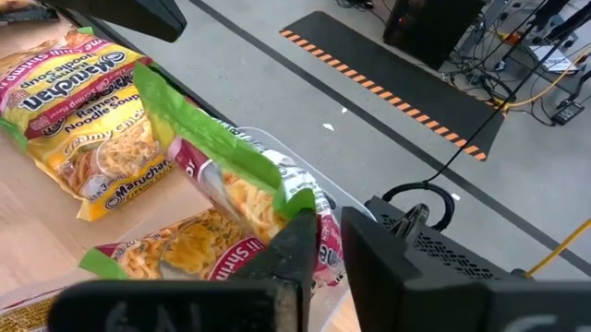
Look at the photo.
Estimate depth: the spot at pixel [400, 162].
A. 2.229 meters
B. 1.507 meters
B. 1.507 meters
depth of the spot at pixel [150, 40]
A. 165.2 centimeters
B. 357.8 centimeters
A. 165.2 centimeters
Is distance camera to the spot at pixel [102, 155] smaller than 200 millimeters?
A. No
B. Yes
A. No
